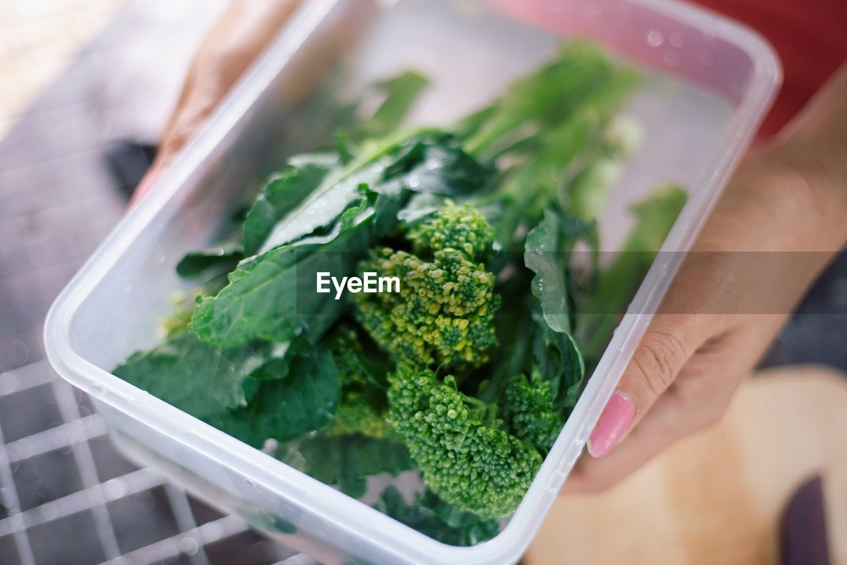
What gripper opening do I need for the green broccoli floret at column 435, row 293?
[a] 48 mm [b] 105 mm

a

